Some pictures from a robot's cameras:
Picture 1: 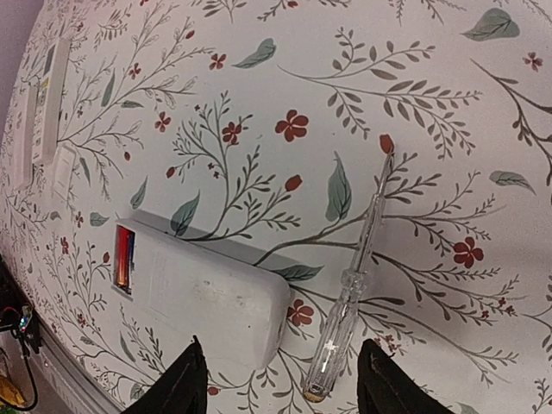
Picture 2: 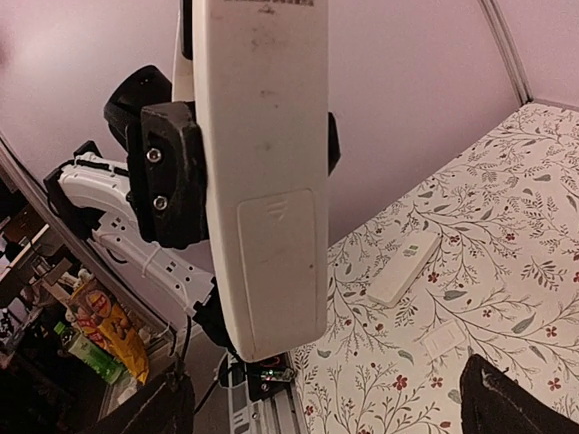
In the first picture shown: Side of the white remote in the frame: left.
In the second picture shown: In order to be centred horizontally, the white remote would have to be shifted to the left.
